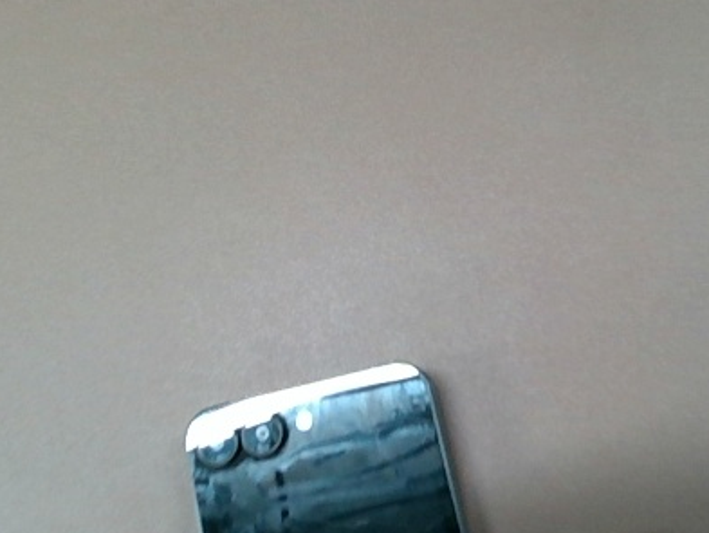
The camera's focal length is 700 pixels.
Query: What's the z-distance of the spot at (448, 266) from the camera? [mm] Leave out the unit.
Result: 213
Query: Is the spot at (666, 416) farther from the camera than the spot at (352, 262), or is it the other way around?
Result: spot at (352, 262)
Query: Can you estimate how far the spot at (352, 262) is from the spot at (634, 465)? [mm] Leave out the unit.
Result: 102
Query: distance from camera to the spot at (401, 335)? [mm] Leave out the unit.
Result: 211
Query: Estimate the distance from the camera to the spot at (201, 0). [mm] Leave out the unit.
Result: 253
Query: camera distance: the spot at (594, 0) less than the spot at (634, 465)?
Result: No.
